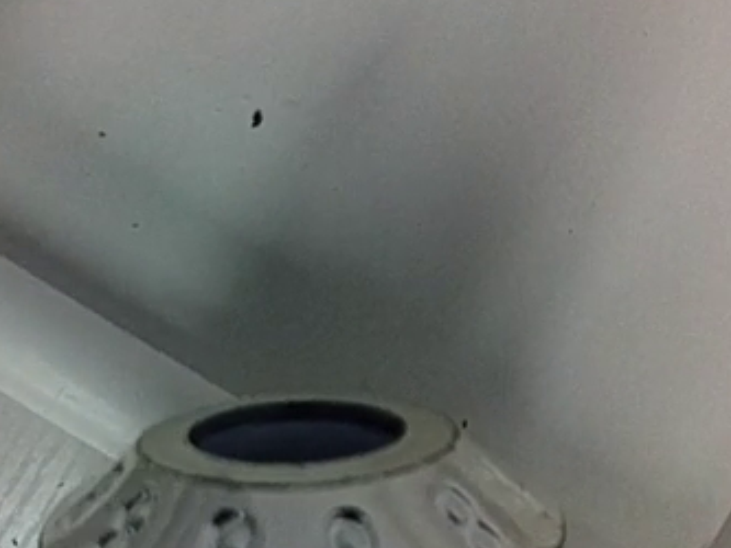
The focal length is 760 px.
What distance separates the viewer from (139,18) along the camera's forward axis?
18.0 cm

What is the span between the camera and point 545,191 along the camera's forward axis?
0.20 m

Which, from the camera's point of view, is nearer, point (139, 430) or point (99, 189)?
point (139, 430)

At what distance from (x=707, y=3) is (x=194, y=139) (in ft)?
0.57

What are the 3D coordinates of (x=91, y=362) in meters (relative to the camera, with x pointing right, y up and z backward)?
(-0.056, -0.017, -0.147)

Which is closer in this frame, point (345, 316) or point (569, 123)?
point (345, 316)

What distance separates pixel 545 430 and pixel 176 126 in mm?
125

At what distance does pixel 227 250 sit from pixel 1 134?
0.209ft

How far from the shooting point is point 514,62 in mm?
205

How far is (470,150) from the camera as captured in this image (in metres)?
0.20

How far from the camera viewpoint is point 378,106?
0.19 metres

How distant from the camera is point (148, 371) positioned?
0.15 meters

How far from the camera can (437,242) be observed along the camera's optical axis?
0.639ft

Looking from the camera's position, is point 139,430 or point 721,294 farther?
point 721,294

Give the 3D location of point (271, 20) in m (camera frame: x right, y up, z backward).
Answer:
(-0.024, 0.066, -0.189)

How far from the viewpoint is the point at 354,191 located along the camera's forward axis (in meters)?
0.19

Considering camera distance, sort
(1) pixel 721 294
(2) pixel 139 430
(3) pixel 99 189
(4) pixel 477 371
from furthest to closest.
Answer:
(1) pixel 721 294 > (4) pixel 477 371 > (3) pixel 99 189 > (2) pixel 139 430

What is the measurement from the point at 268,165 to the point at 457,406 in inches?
3.06

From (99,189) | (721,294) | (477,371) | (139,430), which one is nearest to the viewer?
(139,430)

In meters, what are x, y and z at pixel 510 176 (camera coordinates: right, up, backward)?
(0.039, 0.027, -0.202)

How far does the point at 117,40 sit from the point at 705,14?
18.3 centimetres

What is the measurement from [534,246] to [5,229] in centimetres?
13.6

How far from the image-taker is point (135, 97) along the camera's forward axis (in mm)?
178
